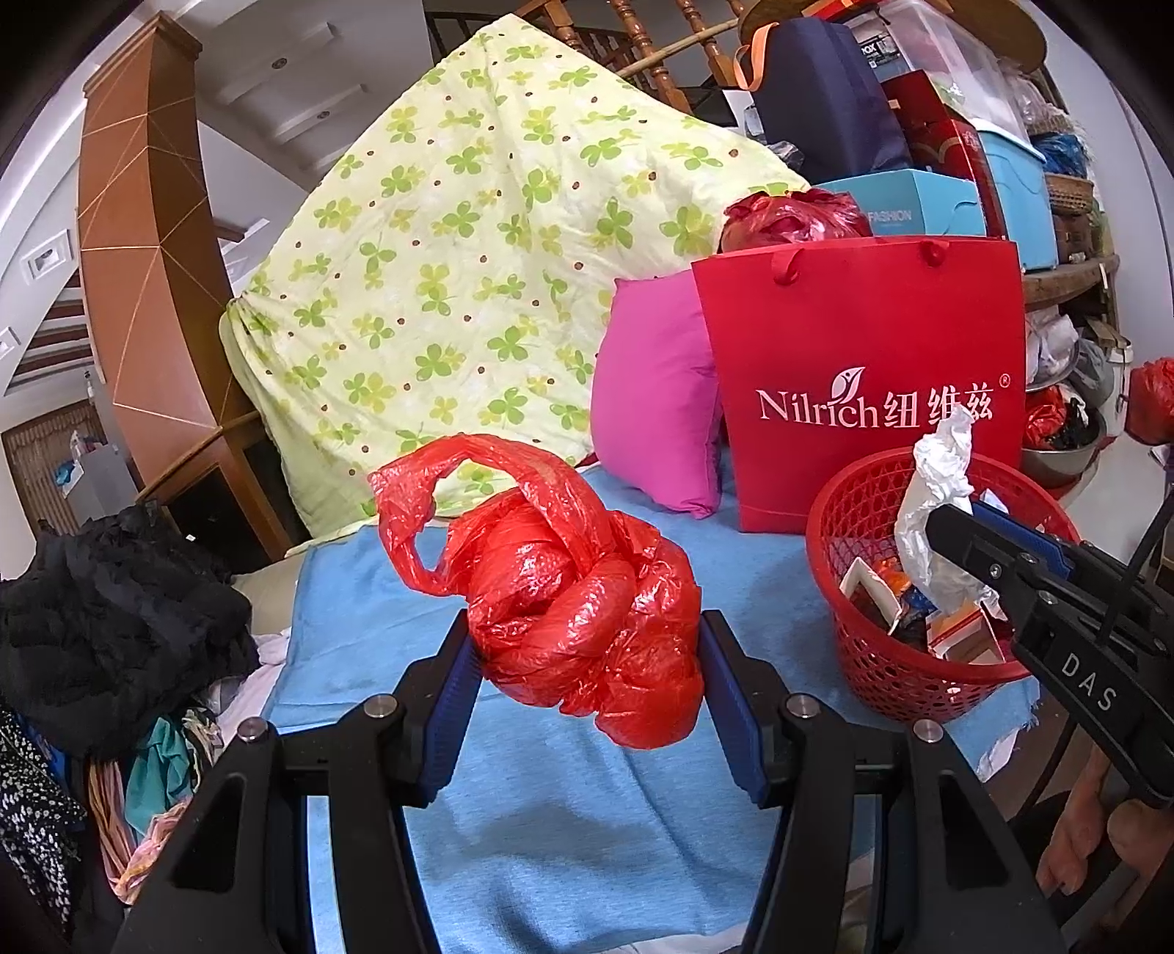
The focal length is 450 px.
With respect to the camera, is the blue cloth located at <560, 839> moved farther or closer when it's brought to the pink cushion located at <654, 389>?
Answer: farther
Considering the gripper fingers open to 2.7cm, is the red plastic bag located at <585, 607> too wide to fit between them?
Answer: yes
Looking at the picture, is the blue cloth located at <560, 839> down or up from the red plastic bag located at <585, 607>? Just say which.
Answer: down
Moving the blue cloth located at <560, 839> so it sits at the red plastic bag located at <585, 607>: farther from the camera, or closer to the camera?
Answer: closer
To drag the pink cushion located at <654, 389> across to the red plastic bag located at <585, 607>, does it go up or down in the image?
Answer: down
